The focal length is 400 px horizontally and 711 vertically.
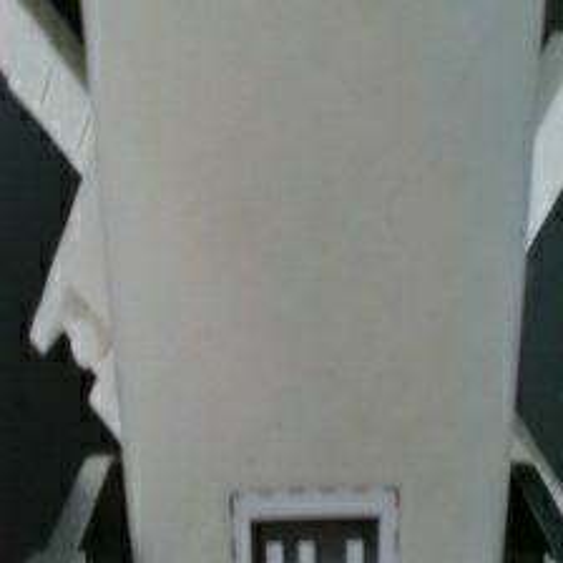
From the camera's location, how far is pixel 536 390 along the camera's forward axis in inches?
9.27

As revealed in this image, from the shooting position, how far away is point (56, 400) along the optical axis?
245mm

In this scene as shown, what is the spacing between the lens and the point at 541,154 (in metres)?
0.18

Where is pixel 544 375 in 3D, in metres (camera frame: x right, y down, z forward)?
(0.152, 0.033, 0.234)

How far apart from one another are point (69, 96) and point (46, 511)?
15.6cm

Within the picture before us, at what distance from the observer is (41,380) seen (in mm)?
243

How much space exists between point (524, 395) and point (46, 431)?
0.29 meters

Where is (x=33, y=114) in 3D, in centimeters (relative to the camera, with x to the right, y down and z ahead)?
(-12.8, -4.7, 20.2)

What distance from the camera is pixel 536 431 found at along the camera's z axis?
0.24 meters

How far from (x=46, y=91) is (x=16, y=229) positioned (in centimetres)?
6.1

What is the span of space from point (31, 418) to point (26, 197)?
7.9 cm

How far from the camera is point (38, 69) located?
0.20 m

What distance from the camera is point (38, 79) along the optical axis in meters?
0.20

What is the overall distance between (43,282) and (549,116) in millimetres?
270

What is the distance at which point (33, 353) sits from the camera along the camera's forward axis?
24.0 centimetres

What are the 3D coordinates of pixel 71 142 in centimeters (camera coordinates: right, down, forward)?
(-10.7, -3.8, 20.0)

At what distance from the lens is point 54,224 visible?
22.8 cm
